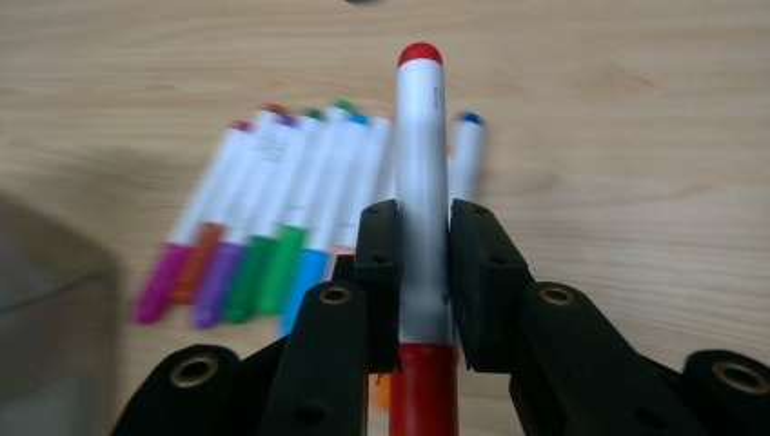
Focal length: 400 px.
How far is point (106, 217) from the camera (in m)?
0.268
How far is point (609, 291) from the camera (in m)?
0.175
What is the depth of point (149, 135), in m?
0.293
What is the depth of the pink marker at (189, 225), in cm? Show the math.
Physical size ≈ 13.2 cm
Edge pixels: (142, 323), (240, 122)
Apparent size = sqrt((240 - 142)^2 + (323 - 122)^2) = 224 px
Distance = focal length * physical size / apparent size = 400 * 13.2 / 224 = 23.6 cm
